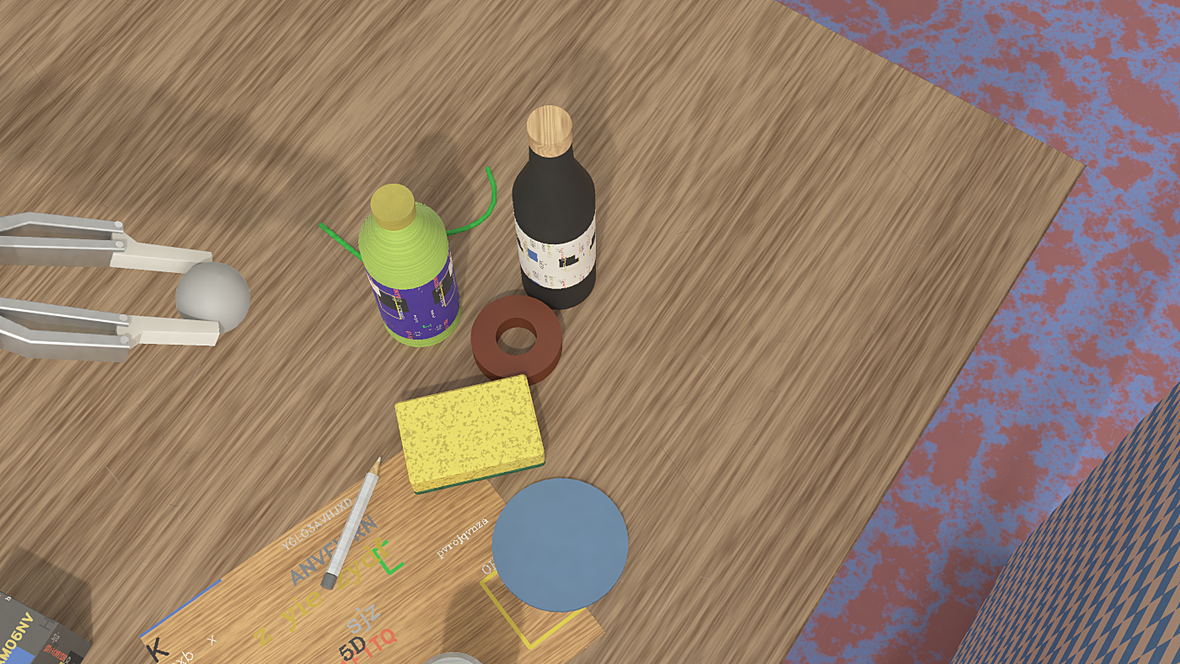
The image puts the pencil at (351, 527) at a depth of 110 cm.
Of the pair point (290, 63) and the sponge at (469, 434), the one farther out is point (290, 63).
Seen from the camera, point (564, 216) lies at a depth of 104 cm.
